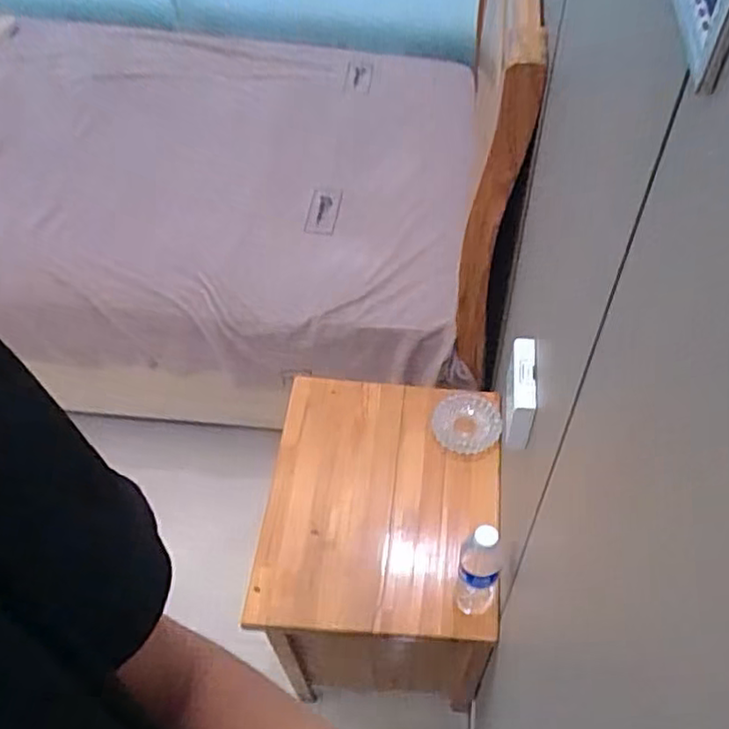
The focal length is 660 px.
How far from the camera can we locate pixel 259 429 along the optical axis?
215.3cm

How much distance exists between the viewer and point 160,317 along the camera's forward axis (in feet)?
5.925

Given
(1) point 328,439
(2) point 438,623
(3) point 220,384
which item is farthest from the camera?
(3) point 220,384

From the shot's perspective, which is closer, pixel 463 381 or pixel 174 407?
pixel 463 381

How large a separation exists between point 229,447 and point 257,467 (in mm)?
141

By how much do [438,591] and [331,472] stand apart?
0.331 meters

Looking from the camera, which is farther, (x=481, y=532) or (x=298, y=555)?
(x=298, y=555)

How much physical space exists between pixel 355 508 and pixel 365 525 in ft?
0.131

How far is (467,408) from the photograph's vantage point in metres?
1.329

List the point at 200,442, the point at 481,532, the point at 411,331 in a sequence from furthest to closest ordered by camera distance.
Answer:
the point at 200,442
the point at 411,331
the point at 481,532

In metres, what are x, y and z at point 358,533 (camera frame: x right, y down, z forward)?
(-0.014, 0.308, 1.191)

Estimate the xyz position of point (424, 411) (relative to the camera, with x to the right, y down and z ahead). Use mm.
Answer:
(121, 97, 1352)

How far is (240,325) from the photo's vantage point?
1.786 metres

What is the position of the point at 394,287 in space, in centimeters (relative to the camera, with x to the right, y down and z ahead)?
(8.0, -19.2, 177.2)

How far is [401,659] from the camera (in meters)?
1.081

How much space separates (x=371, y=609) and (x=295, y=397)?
1.635 feet

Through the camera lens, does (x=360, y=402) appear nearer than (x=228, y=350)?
Yes

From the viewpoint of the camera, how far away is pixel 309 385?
4.627 ft

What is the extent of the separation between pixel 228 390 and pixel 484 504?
96.4cm

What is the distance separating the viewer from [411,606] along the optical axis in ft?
3.499

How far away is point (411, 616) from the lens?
1052 mm

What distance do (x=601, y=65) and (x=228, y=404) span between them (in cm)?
131.9

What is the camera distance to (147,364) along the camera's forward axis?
1.910 metres
